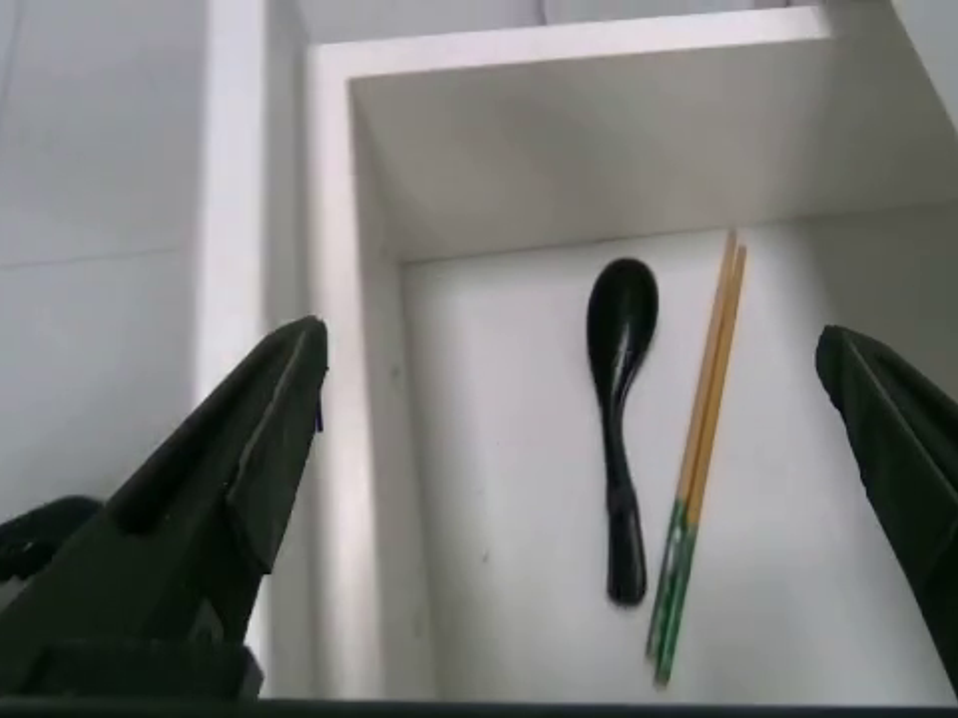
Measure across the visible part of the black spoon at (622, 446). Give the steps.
True size ≈ 17.5 cm
Opposite edges: (622, 258), (622, 605)
Apparent size = 605 − 258 = 347 px
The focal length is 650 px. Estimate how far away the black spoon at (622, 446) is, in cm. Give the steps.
Distance = focal length × true size / apparent size = 650 × 17.5 / 347 = 32.8 cm
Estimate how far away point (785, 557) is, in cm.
31.2
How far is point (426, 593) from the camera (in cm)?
28.8
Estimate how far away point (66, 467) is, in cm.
71.5
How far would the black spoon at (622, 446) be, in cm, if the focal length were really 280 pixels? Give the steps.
Distance = focal length × true size / apparent size = 280 × 17.5 / 347 = 14.1 cm
